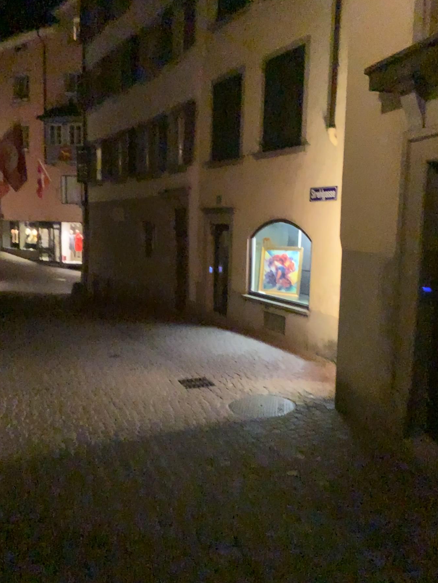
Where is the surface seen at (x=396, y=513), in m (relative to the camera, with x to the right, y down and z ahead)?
(1.12, 1.40, 3.32)

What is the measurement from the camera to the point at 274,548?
2917mm

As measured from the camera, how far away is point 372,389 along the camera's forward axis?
190 inches

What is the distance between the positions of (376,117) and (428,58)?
0.96 metres

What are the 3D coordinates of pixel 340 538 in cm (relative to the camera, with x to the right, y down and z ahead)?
(69, 141, 302)

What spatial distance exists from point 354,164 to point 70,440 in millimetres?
3535

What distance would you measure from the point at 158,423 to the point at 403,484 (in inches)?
86.2

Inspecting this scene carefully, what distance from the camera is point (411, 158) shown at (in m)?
4.28

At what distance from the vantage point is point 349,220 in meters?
4.89

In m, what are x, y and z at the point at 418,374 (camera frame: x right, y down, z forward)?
(1.70, 0.71, 4.48)

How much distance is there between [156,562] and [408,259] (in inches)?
120

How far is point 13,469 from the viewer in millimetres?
3897

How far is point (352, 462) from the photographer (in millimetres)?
4119

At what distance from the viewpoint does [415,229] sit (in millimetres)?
4308

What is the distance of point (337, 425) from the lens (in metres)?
4.96

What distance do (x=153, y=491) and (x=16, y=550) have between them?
38.5 inches

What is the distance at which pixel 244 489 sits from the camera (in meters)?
3.65

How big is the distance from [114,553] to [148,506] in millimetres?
551
